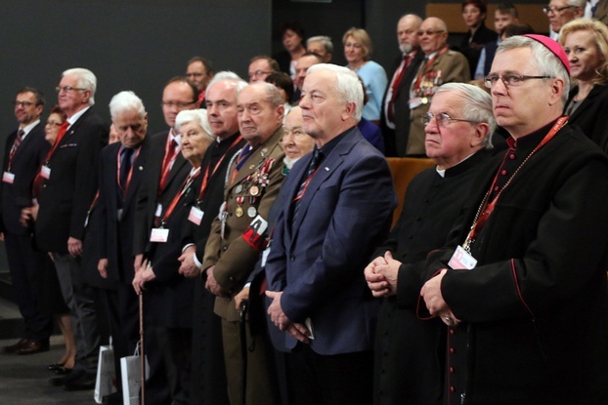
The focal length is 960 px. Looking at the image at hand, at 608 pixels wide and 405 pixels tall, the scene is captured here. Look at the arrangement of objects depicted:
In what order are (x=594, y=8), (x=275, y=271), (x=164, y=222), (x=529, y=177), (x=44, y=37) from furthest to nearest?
(x=44, y=37), (x=594, y=8), (x=164, y=222), (x=275, y=271), (x=529, y=177)

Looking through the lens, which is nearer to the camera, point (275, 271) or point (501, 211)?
point (501, 211)

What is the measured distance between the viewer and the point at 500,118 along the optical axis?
2.26m

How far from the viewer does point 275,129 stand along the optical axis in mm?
3966

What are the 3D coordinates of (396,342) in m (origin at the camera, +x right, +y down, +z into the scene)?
(0.28, 0.43, 2.94)

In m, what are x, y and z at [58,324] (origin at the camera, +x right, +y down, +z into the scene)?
(-1.90, 0.94, 7.42)

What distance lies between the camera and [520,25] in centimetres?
519

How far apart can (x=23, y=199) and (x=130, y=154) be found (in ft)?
5.65

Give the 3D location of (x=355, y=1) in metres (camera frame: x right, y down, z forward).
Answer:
(0.51, -2.01, 9.59)

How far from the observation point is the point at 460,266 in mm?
2321

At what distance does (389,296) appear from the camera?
2.95m

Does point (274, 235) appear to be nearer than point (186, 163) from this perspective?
Yes

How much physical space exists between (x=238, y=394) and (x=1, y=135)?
5299mm

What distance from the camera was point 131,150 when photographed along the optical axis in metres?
5.34

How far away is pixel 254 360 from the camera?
3.76 meters

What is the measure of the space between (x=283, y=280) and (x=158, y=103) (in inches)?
226

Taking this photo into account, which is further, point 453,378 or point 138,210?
point 138,210

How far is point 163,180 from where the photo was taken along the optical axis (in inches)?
188

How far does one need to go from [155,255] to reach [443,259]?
2.42 meters

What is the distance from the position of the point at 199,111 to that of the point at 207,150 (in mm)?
280

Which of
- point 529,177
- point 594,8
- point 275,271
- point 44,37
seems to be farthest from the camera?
point 44,37

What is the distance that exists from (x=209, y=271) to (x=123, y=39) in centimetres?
525

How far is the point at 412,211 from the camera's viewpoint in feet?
10.0
